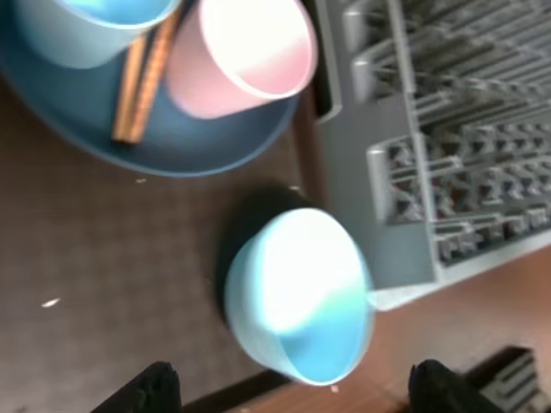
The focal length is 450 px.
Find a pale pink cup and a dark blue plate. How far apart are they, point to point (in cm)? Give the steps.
Pale pink cup: pixel (242, 58), depth ≈ 29.9 cm
Dark blue plate: pixel (191, 147), depth ≈ 30.5 cm
Gap across the image ≈ 6.8 cm
Depth gap = 30.5 − 29.9 = 0.6 cm
Straight-line distance = √(gap across the image² + depth gap²) = √(6.8² + 0.6²) = 6.8 cm
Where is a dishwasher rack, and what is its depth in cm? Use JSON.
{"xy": [476, 129], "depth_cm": 52.8}
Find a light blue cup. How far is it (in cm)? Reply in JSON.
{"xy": [92, 32], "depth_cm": 21.4}
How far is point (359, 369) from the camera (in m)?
0.405
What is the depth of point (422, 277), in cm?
33.0
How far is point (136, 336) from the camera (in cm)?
28.5
